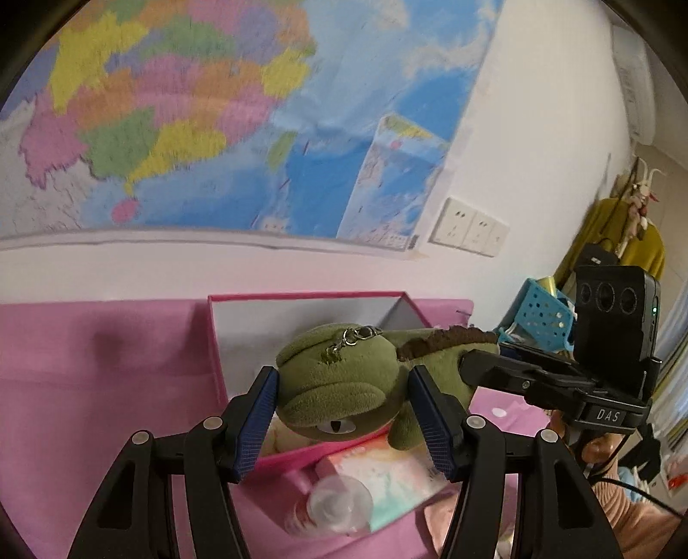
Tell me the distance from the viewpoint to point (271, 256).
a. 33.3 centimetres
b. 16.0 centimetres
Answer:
a
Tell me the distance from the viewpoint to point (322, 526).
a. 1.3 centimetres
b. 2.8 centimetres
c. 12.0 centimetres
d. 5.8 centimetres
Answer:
c
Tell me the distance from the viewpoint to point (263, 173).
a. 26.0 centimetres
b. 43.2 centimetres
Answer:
a
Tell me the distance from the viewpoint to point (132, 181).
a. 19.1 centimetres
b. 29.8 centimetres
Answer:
a
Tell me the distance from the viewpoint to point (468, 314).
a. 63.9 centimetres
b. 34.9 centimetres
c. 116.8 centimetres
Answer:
a
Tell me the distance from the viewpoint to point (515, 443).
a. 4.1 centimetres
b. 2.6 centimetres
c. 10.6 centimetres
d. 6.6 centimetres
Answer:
d
